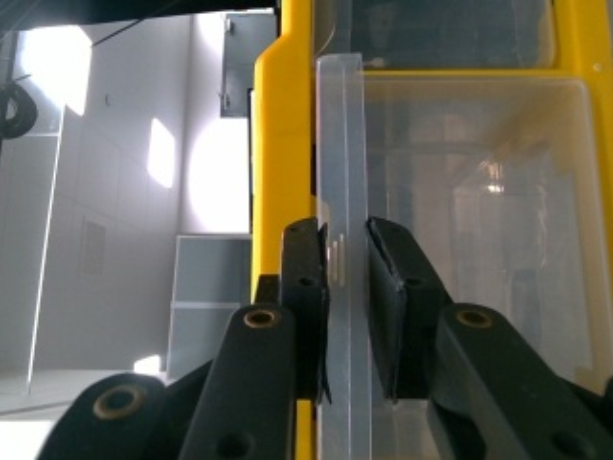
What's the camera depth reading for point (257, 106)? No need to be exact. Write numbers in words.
twelve centimetres
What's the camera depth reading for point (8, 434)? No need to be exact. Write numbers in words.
one hundred thirty-three centimetres
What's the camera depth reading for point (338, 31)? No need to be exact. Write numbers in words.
thirteen centimetres
